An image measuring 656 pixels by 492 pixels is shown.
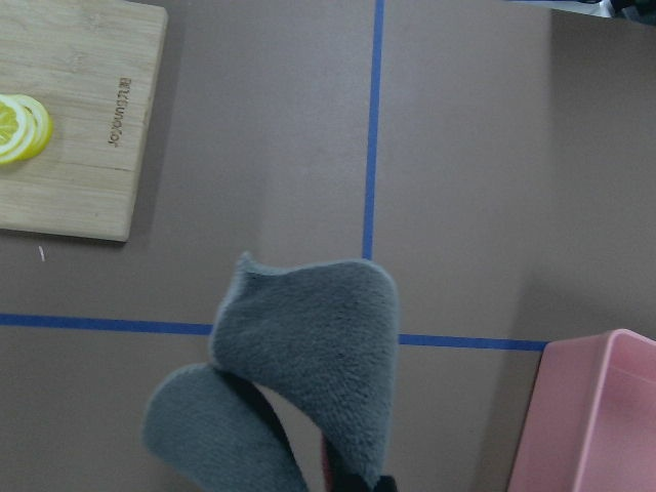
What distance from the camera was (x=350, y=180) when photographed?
0.48 m

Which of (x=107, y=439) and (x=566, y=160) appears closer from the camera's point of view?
(x=107, y=439)

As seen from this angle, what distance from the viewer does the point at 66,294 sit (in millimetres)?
421

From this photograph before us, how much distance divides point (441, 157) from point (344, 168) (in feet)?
0.35

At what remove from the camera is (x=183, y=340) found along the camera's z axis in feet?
1.41

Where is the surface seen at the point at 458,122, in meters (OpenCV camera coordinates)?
(0.141, -0.133, 0.518)

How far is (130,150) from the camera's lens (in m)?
0.44

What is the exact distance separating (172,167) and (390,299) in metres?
0.33

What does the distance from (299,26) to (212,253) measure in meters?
0.26

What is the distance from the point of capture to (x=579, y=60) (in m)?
0.56

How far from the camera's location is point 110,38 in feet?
1.50

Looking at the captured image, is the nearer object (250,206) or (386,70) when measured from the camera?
(250,206)

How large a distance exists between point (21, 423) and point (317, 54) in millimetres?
444

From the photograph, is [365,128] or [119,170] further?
[365,128]

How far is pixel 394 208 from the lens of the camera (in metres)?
0.49

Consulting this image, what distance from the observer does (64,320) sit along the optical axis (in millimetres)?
416

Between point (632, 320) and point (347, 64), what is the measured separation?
411 millimetres

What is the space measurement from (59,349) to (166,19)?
330 millimetres

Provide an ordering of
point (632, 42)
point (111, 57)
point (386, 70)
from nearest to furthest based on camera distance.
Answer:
point (111, 57) → point (386, 70) → point (632, 42)

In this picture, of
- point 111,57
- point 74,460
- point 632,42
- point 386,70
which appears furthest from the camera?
point 632,42

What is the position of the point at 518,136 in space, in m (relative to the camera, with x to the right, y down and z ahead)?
(0.210, -0.120, 0.527)

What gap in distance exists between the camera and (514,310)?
1.593 feet

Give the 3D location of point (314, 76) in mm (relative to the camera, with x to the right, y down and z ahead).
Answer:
(-16, -178, 500)
